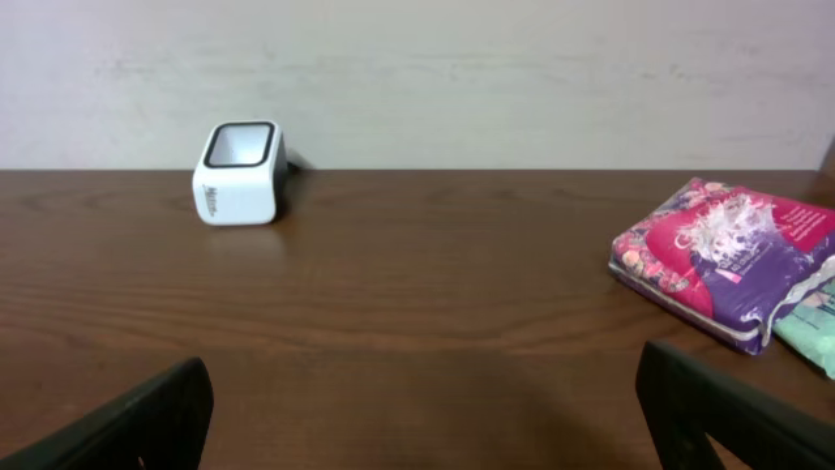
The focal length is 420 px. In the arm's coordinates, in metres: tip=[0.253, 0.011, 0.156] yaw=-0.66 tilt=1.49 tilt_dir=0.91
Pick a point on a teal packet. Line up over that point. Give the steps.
Teal packet: pixel (804, 328)
Going straight down, the gripper lands: below the image
Gap right in the image ≈ 0.281 m
Gap up in the image ≈ 0.168 m
Image right, in the arm's axes = (cos(yaw), sin(yaw)) = (cos(-0.66), sin(-0.66)) = (0.790, -0.613)
Image up, in the arm's axes = (-sin(yaw), cos(yaw)) = (0.613, 0.790)
Move = gap right × image right + gap up × image up = 0.281 × (0.790, -0.613) + 0.168 × (0.613, 0.790) = (0.325, -0.040) m
Goal = tip + move = (0.253, 0.011) + (0.325, -0.040) = (0.578, -0.029) m
Length of the move = √(0.325² + (-0.040)²) = 0.327 m
Lined up already (within 0.02 m)? 0.327 ≥ 0.02, so no
